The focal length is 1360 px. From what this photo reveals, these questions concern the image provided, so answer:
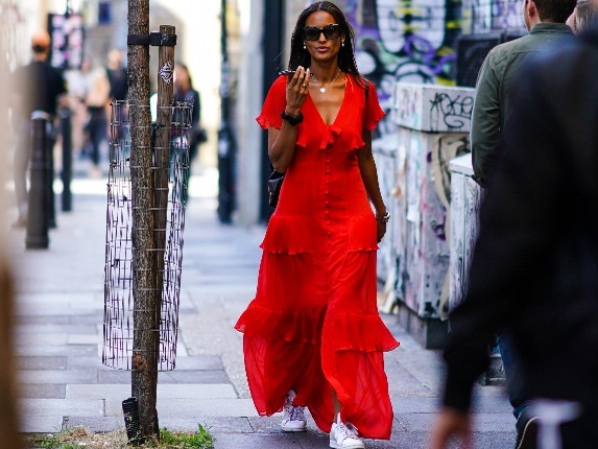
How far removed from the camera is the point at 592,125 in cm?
224

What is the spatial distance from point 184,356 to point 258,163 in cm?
760

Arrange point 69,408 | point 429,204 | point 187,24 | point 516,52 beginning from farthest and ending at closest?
point 187,24 → point 429,204 → point 69,408 → point 516,52

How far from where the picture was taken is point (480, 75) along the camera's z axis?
5.40 metres

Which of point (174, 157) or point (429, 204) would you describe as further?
point (429, 204)

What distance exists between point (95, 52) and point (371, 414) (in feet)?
172

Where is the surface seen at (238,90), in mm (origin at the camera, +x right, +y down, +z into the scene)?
(-738, -1636, 16616)

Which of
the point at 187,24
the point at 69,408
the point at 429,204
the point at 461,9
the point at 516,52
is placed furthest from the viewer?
the point at 187,24

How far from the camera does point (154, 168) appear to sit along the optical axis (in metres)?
5.39

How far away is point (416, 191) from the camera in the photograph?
800cm

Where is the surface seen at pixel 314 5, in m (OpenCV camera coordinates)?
(0.07, -0.91, 5.70)

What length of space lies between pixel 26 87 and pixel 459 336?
882mm

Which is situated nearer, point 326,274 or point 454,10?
point 326,274

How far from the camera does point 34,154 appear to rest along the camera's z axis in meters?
12.6

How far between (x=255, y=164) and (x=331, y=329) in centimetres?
977

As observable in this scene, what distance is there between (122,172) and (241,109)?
421 inches

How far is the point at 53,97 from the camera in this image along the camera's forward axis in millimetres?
14287

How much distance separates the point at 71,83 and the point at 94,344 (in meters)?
23.5

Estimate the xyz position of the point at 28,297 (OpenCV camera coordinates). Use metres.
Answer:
(-1.92, 0.52, 9.67)

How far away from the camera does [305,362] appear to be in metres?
5.81

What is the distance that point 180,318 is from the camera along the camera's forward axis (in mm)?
9050

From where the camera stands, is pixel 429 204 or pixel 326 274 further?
pixel 429 204

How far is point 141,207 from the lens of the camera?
17.6 feet
